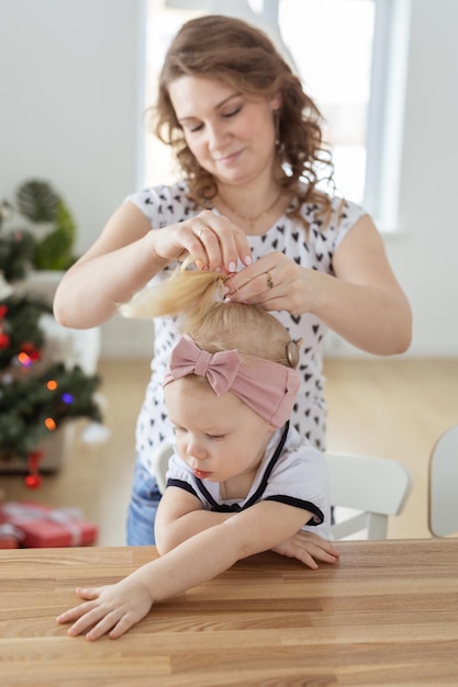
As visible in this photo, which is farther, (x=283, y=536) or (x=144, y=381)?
(x=144, y=381)

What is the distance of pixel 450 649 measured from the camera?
1050 mm

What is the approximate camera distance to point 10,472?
3.89 metres

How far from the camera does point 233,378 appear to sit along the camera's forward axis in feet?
3.78

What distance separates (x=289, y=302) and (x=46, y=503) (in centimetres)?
249

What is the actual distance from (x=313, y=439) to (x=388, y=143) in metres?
4.67

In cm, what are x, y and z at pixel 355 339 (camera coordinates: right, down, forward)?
(22, -1, 162)

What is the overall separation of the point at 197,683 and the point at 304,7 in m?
5.55

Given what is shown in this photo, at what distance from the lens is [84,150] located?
223 inches

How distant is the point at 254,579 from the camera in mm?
1202

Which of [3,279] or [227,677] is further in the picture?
[3,279]

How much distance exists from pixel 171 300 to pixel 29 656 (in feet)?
1.47

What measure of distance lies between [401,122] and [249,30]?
4.42 metres

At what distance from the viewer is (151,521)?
1.75 metres

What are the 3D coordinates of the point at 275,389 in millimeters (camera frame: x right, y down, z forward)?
(60, 59, 1202)

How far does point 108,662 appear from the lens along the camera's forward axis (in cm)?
100

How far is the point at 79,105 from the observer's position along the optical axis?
5.59m

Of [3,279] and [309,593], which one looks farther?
[3,279]

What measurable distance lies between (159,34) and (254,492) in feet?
16.5

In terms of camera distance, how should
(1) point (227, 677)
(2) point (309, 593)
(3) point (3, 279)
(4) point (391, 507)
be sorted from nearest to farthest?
(1) point (227, 677), (2) point (309, 593), (4) point (391, 507), (3) point (3, 279)

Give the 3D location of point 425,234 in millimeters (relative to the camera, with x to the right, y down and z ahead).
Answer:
(1287, -715, 6074)

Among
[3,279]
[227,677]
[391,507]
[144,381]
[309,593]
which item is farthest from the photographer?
[144,381]

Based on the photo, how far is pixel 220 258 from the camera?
49.3 inches
